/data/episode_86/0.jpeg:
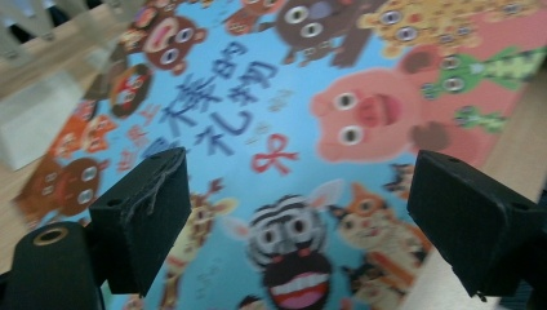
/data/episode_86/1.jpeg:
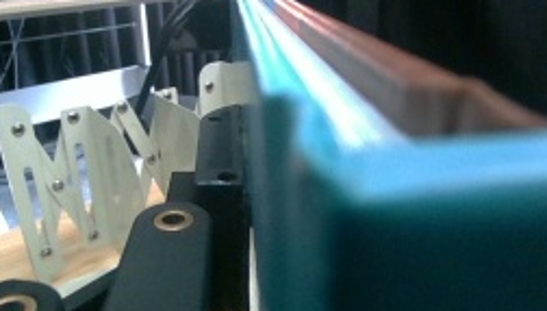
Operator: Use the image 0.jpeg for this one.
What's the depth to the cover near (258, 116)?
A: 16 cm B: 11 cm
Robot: A
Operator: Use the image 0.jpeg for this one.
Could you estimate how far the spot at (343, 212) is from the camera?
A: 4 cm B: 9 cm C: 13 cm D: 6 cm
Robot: C
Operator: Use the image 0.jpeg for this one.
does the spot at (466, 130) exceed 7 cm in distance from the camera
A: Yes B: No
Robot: A
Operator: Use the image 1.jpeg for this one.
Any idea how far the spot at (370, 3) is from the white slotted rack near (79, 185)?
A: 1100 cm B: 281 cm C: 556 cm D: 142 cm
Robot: D
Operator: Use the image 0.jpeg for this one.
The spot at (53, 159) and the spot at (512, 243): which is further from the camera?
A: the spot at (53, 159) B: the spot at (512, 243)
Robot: A
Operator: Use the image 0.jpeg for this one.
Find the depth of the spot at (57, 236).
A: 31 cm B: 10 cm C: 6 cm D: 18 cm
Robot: C
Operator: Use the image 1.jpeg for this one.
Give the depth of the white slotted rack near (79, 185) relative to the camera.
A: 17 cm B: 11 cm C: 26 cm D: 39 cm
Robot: D
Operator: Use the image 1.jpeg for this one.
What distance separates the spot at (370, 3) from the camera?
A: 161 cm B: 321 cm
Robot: A
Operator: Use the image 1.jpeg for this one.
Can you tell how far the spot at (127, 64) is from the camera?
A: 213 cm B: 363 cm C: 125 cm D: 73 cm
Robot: A
